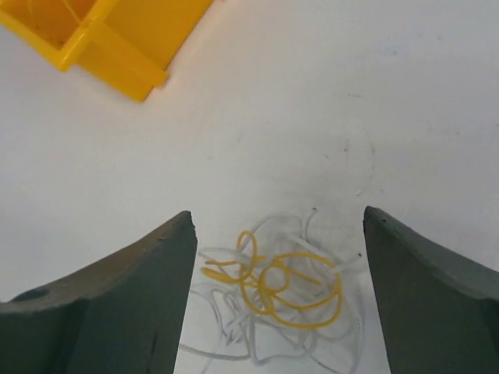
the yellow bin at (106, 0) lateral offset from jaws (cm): left: 11.1
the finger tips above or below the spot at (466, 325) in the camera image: above
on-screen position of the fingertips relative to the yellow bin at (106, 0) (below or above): below
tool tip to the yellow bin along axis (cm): 15.7
